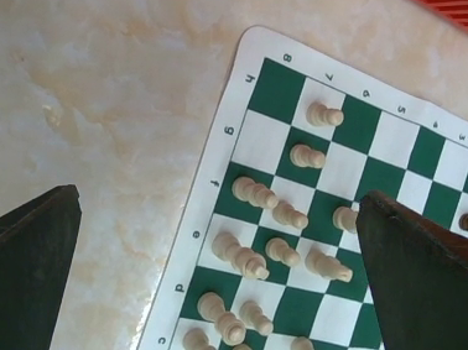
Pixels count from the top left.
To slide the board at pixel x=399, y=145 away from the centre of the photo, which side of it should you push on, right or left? left
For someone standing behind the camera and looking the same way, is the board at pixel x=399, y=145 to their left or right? right
